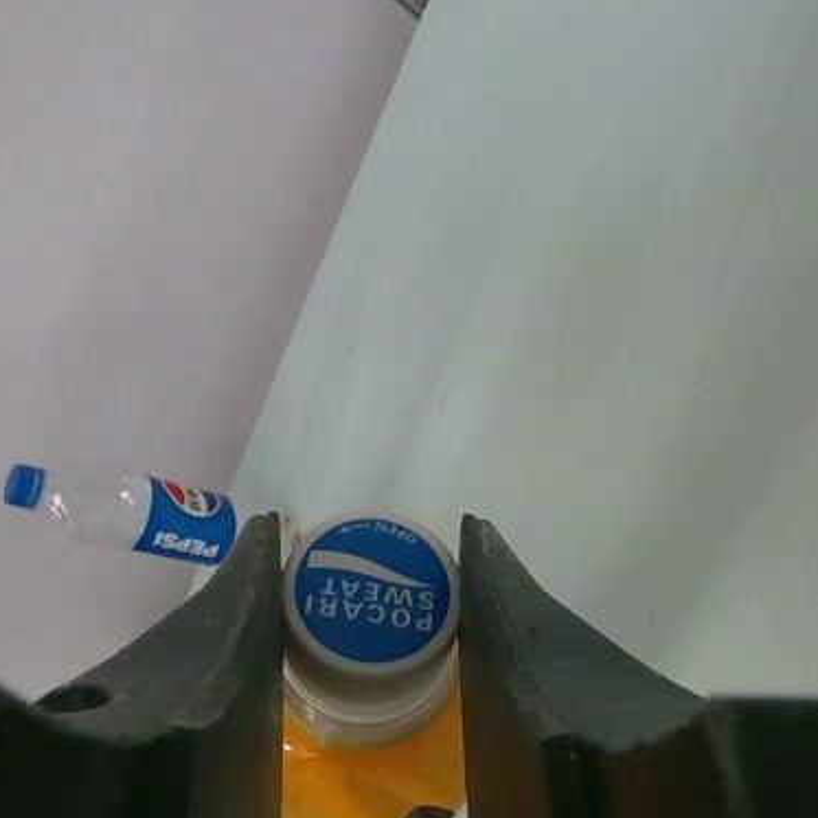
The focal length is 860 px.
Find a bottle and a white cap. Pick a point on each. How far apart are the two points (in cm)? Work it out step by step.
Bottle: at (373, 746), depth ≈ 14.2 cm
White cap: at (369, 577), depth ≈ 12.7 cm
Difference across the image ≈ 3.1 cm
Depth difference = 14.2 - 12.7 = 1.5 cm
Distance = √(difference across the image² + depth difference²) = √(3.1² + 1.5²) = 3.4 cm
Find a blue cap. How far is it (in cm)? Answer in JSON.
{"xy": [23, 487], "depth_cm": 60.0}
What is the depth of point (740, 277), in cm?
48.9
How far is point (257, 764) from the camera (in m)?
0.09
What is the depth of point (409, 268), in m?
0.73
